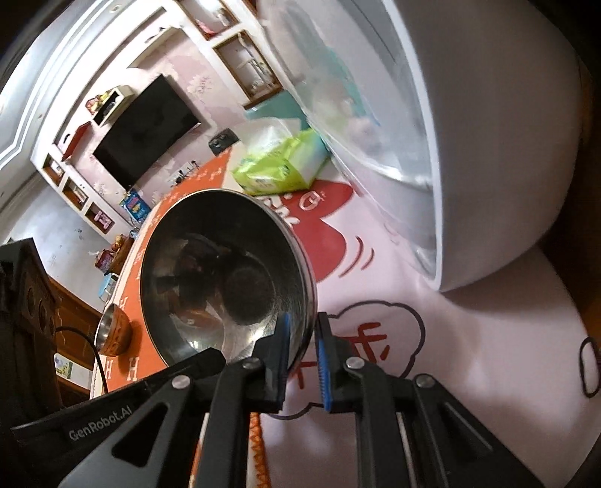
What's the distance between the smaller bowl at pixel x=113, y=330 and pixel x=393, y=357?

420 mm

how far between pixel x=399, y=320 and pixel x=227, y=182

480 mm

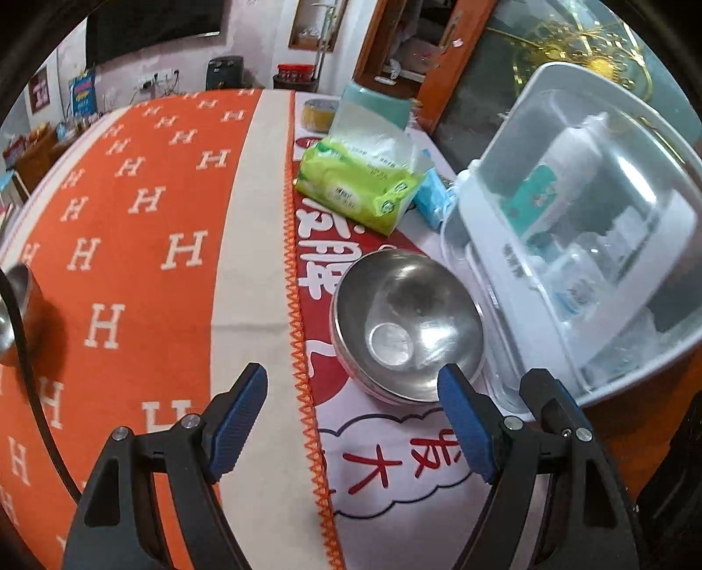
What's the distance between the blue pack at pixel x=432, y=200 and the yellow tin at pixel x=317, y=114?

253 mm

how far between the green tissue pack at pixel x=363, y=184 and the orange H-pattern cloth at pixel x=145, y=228

252 mm

